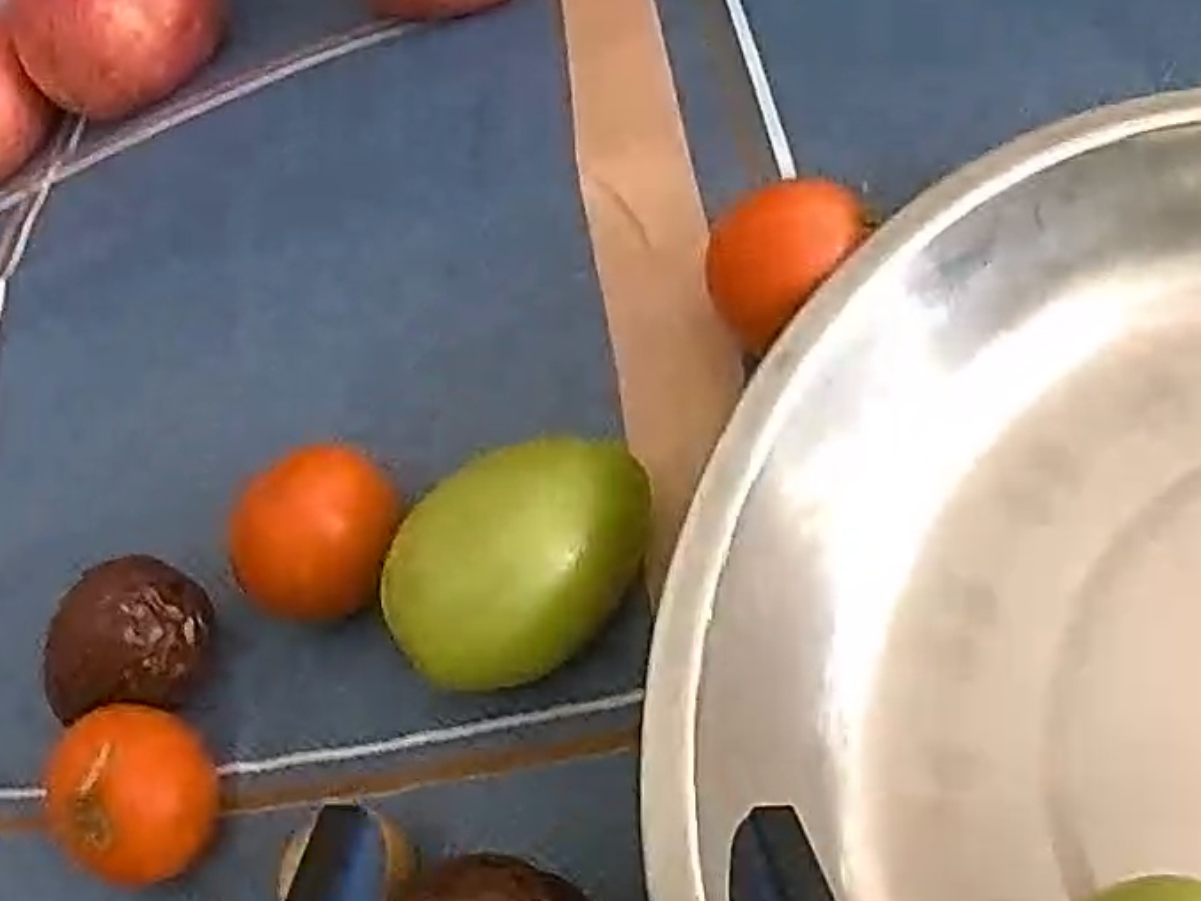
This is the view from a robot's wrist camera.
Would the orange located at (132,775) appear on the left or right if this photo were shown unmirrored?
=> Left.
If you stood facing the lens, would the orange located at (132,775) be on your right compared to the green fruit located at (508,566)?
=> Yes.
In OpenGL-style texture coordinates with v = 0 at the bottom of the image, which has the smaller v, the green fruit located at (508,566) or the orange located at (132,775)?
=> The orange.
